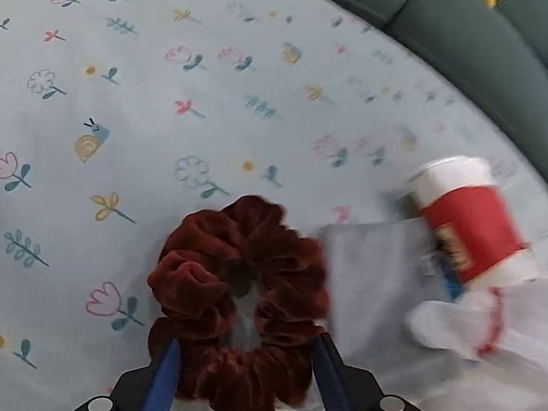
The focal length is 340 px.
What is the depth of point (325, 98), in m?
0.186
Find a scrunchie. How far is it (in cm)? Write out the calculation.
Location: (212, 257)
Edges: (210, 405), (261, 197)
Size in the image = √((261 − 210)² + (405 − 197)²) = 214 px
Real size ≈ 8.2 cm
Distance = focal length × real size / size in the image = 340 × 8.2 / 214 = 13.0 cm
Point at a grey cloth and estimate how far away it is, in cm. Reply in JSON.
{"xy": [381, 274], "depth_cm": 17.0}
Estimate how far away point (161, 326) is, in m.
0.121
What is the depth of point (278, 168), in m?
0.163
